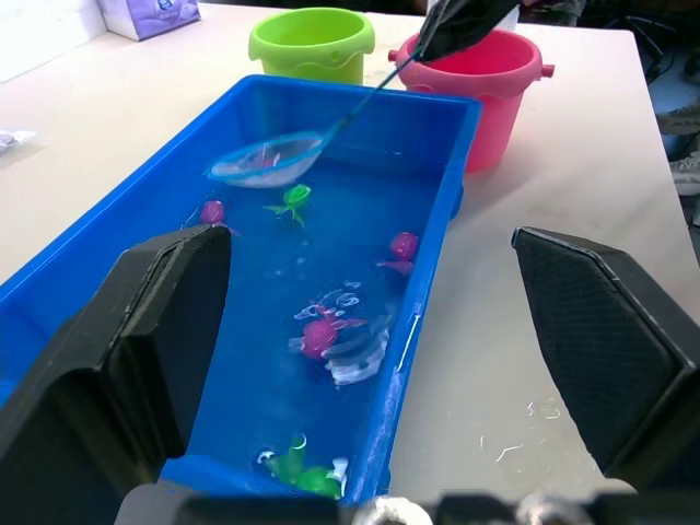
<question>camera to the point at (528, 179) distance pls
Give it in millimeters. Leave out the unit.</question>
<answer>361</answer>
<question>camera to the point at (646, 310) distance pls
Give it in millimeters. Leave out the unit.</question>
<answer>60</answer>
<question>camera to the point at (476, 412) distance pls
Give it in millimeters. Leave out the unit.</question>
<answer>212</answer>
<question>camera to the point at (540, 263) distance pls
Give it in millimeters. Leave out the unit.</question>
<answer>87</answer>
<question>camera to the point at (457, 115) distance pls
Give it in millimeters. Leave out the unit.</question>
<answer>293</answer>
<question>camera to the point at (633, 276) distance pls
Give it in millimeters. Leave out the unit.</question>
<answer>67</answer>
